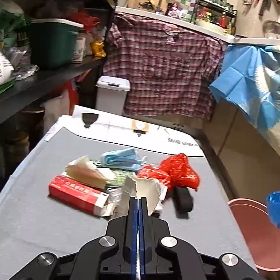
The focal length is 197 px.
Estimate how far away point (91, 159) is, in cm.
45.5
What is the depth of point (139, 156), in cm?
51.7
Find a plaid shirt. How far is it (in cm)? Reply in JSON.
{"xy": [164, 70], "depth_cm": 121.6}
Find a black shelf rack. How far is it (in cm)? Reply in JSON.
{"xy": [17, 83], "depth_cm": 37.0}
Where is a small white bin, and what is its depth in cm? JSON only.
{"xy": [113, 96], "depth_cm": 109.4}
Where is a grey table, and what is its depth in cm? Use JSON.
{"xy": [36, 233], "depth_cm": 25.3}
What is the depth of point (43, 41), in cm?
47.5
